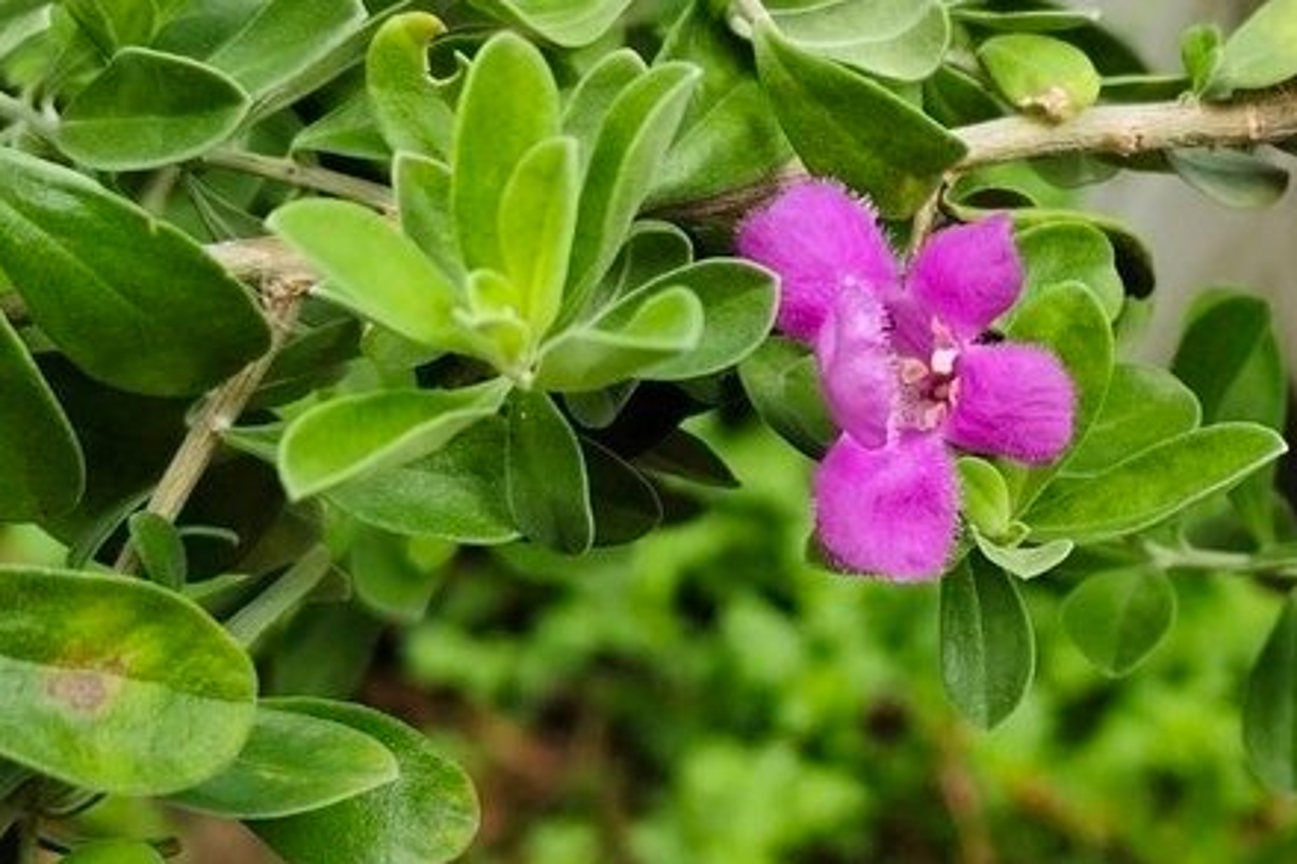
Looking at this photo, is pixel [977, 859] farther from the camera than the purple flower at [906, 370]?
yes

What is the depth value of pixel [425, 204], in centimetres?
Estimated at 21.1 cm.

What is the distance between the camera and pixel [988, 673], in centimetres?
Depth: 22.2 cm.

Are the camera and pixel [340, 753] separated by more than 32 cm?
no

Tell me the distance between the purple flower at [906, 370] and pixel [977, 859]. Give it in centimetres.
They're about 30.8 cm apart.

